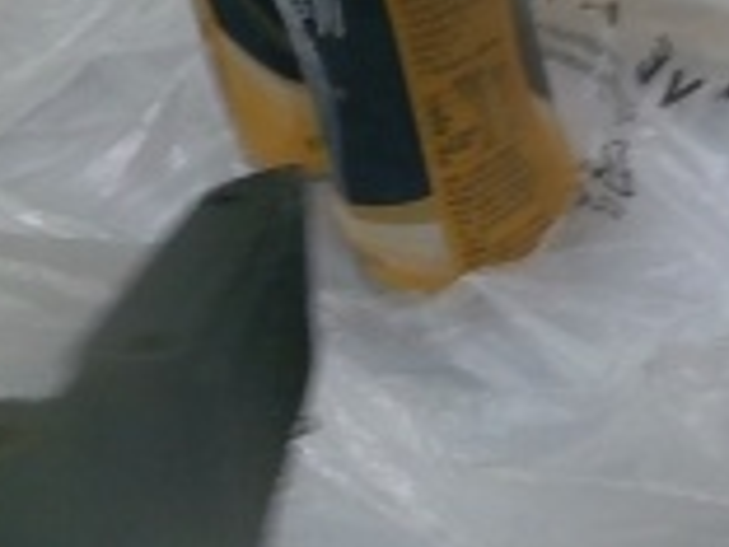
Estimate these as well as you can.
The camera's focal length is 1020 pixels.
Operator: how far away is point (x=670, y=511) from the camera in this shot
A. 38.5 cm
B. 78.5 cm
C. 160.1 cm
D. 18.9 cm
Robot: D
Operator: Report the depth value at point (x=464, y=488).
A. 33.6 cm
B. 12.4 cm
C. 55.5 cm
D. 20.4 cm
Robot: D
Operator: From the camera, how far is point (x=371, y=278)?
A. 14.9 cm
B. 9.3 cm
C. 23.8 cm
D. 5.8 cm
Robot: C
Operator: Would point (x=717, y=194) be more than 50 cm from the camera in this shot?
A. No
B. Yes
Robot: A
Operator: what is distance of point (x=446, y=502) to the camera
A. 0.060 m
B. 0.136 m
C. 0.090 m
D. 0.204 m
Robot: D
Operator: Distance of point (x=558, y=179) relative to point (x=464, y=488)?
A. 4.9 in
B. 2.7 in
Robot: B
